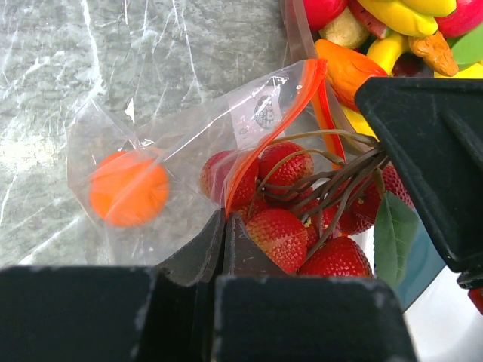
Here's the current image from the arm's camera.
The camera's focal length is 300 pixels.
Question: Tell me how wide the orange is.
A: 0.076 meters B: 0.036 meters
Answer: A

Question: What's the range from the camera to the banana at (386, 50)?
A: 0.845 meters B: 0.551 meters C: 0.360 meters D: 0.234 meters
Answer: C

